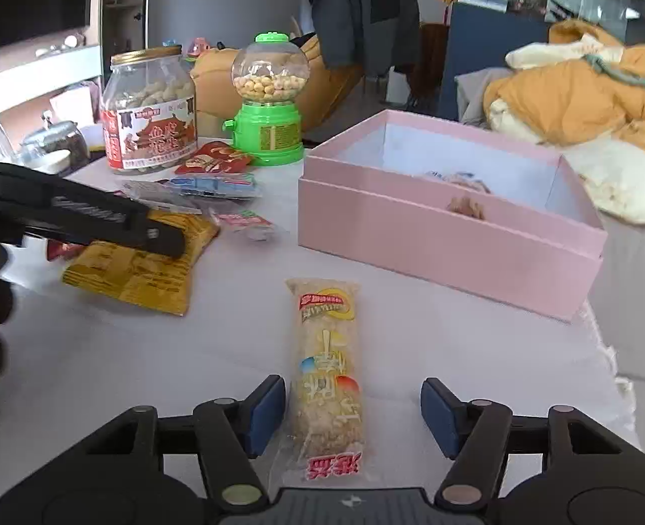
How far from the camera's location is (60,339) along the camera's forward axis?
177mm

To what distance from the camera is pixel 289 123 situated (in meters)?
0.394

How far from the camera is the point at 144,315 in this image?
0.199m

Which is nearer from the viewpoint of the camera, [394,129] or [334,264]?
[334,264]

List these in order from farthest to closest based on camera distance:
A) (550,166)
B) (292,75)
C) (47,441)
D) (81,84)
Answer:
(81,84)
(292,75)
(550,166)
(47,441)

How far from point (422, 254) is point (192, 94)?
1.091 ft

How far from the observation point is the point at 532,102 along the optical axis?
77.2 cm

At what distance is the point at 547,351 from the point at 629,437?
0.073m

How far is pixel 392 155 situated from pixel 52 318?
0.348 meters

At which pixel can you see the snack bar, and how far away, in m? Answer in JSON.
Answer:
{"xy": [327, 376], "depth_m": 0.145}

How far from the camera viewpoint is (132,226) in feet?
0.554

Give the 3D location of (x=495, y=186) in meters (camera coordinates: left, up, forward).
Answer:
(-0.179, 0.083, 0.358)

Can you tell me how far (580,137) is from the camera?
0.662 m

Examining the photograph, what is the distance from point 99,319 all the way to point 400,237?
0.628 ft

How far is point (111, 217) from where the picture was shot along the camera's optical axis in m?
0.157

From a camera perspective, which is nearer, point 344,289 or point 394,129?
point 344,289

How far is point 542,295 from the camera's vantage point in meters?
0.204

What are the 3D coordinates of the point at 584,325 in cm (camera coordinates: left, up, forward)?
(-17.7, -3.9, 20.5)
